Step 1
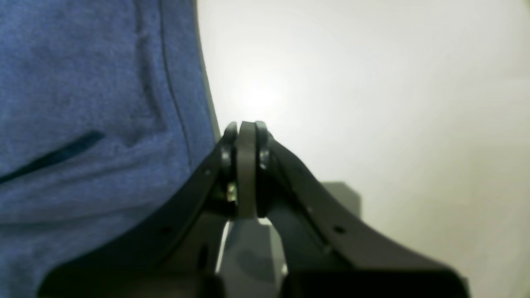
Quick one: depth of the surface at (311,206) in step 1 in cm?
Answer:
6.6 centimetres
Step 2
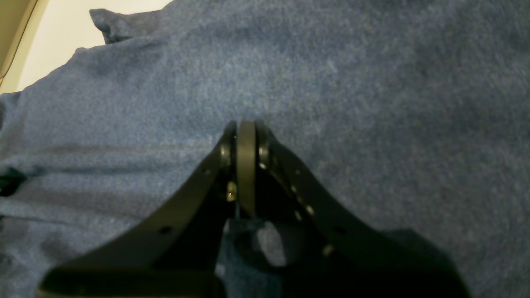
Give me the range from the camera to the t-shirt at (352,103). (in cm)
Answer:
12.2 centimetres
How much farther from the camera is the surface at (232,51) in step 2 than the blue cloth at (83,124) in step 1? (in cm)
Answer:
2.5 centimetres
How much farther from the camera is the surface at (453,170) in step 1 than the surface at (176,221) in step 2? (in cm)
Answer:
5.3 centimetres
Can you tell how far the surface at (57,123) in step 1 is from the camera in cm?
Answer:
12.4 centimetres
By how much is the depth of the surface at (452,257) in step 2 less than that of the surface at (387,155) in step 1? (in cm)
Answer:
2.2 centimetres
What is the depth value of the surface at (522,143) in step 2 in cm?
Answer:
9.7 centimetres
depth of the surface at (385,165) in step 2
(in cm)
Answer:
11.2 centimetres
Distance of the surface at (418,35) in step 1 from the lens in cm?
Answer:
11.4 centimetres
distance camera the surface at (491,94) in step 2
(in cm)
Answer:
10.1 centimetres
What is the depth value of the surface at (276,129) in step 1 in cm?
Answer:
12.3 centimetres
